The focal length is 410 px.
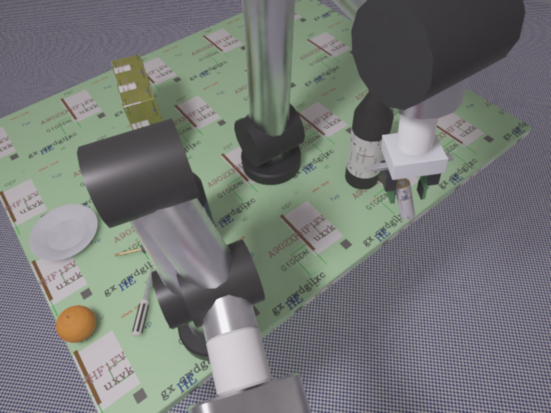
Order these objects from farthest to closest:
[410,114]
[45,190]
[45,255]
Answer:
1. [45,190]
2. [45,255]
3. [410,114]

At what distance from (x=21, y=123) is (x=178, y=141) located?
92.3 cm

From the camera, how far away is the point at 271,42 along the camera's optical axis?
65.1 cm

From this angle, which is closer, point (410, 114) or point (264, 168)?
point (410, 114)

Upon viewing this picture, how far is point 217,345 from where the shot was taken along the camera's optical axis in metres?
0.495

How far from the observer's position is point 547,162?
206.4cm

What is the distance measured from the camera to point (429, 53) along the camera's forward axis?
13.34 inches

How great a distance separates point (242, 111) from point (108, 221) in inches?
28.95

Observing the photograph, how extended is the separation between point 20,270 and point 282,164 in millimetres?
1515

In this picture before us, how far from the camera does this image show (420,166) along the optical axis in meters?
0.490

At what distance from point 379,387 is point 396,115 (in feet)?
3.248

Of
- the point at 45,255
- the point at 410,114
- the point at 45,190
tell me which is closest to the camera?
the point at 410,114

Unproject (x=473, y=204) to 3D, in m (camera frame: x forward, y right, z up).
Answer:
(1.938, 0.932, 0.011)

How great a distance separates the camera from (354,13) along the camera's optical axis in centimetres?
42.2

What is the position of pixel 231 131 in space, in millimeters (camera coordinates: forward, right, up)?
(1043, -113, 189)

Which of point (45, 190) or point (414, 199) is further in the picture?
point (45, 190)

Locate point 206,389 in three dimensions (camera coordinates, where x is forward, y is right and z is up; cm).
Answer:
(151.0, -25.4, -67.3)

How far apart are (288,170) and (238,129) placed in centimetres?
14.3

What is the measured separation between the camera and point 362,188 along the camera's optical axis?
915 millimetres

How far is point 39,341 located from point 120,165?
159.5 centimetres

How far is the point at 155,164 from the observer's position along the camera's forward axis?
39.2cm

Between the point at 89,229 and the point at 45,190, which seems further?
the point at 45,190

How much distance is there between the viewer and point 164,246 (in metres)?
0.461
